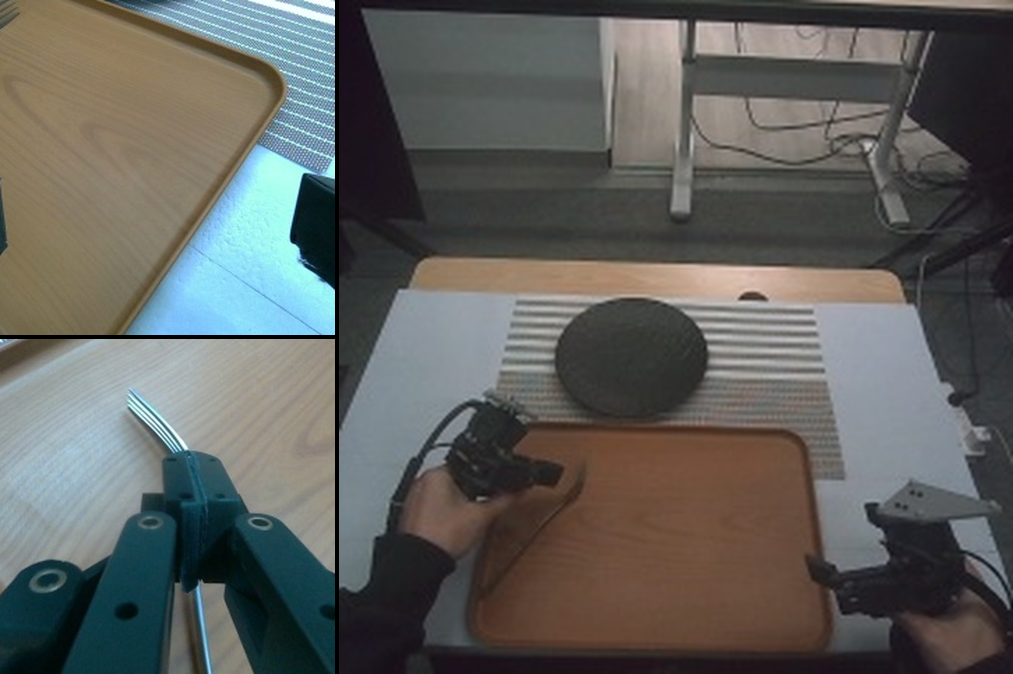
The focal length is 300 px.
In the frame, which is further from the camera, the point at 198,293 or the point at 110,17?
the point at 110,17

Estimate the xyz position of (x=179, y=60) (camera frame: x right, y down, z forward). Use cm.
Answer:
(0.9, -9.1, 26.3)

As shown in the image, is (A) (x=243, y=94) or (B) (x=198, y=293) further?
(A) (x=243, y=94)

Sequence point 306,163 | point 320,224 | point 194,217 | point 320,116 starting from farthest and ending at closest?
point 320,116, point 306,163, point 194,217, point 320,224

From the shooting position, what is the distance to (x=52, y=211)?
0.624 ft

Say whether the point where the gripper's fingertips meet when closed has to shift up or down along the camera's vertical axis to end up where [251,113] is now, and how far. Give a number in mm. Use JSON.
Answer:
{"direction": "up", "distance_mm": 48}

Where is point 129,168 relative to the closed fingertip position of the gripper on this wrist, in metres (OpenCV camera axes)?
(-0.018, -0.008, 0.096)

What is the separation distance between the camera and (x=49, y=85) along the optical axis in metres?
0.247

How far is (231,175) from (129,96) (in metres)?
0.102

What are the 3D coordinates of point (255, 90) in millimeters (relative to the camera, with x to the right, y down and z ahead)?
(67, -60, 247)

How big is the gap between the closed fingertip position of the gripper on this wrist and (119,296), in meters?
0.085

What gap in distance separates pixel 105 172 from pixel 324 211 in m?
0.144

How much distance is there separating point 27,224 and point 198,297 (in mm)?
114

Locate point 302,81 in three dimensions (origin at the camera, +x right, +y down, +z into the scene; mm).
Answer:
(104, -68, 258)

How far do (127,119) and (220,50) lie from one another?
0.099 metres

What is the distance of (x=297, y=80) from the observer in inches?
10.18

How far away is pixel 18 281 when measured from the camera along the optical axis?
167 mm

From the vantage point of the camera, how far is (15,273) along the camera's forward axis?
169 mm

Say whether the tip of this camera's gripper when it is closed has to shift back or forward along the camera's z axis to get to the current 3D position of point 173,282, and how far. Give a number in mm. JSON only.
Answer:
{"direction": "forward", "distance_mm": 64}

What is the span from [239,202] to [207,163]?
0.033 metres

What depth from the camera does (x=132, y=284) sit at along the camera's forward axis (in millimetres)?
170

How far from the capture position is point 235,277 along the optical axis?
0.590 feet

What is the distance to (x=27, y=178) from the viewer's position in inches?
7.95

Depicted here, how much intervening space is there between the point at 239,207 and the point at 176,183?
0.138 feet

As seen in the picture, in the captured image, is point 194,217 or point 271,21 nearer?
point 194,217

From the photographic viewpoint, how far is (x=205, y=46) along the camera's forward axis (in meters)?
0.264

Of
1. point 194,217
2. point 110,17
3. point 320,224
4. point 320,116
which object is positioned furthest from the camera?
point 110,17
